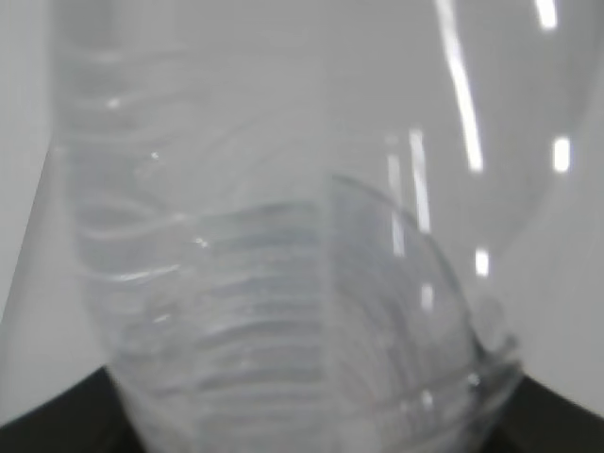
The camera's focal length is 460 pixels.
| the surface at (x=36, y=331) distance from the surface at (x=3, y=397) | 0.059 meters |
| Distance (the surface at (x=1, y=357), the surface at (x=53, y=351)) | 0.048 meters |
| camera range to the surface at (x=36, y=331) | 0.432 meters |
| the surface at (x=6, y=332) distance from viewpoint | 0.432 meters |
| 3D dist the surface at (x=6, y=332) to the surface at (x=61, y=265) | 0.075 meters |
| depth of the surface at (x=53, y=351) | 0.424 meters |
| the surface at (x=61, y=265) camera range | 0.451 meters |
